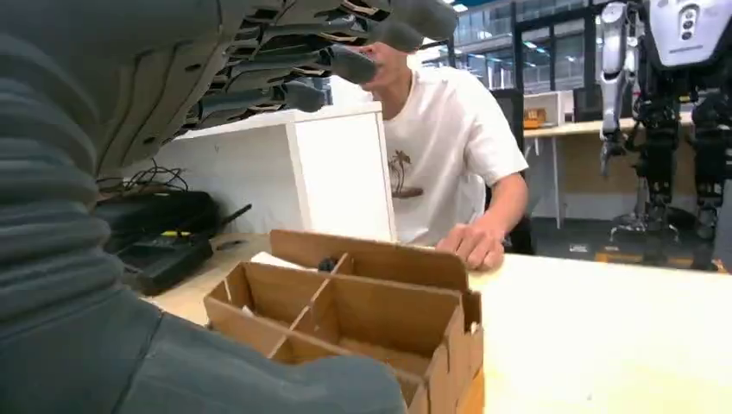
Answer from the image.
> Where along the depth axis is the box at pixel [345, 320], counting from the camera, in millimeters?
280 mm
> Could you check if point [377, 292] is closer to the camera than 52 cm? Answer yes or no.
Yes
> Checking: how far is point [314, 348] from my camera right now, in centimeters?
23.1 cm
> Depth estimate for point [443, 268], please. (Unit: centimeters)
24.9 cm
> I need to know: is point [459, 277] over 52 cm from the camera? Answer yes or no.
No
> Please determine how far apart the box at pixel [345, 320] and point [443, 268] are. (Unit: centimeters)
8.6 cm
